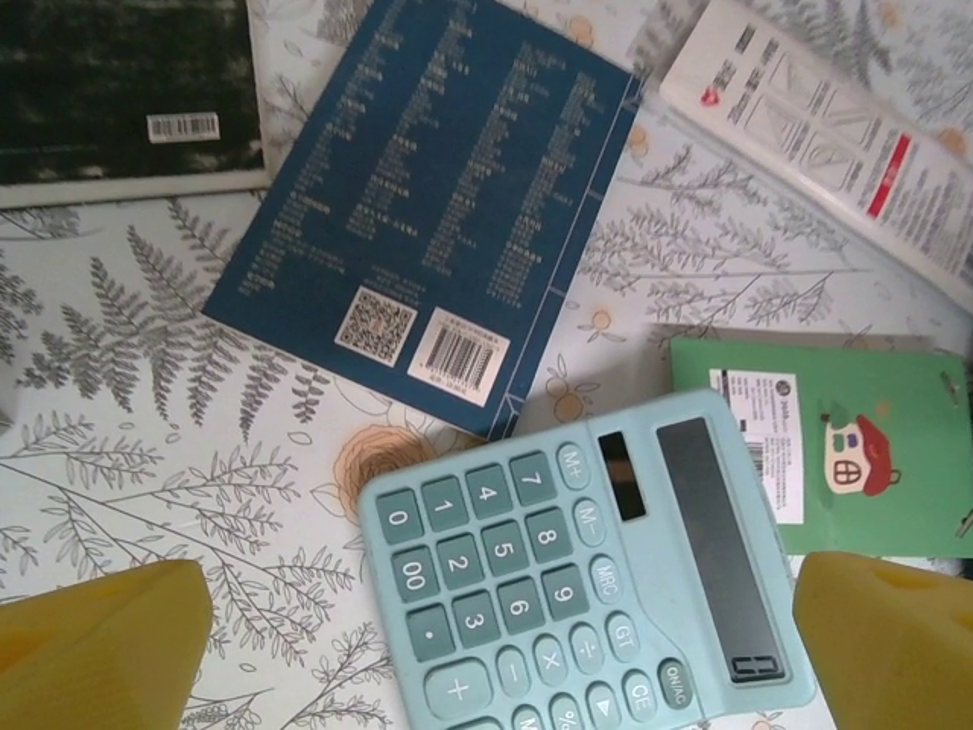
How far ahead along the tool axis is the blue booklet from the TCP?
(A) 7.1 inches (B) 12.1 inches
A
In tool terms, how much left/right and up/down until the tool tip points at the blue booklet?
(A) right: 1.2 inches; down: 1.1 inches (B) right: 1.2 inches; up: 1.1 inches (C) left: 1.2 inches; up: 1.1 inches (D) left: 1.2 inches; down: 1.1 inches
C
I need the distance between the fingertips and the pale blue calculator.
(A) 5.3 inches (B) 3.2 inches
A
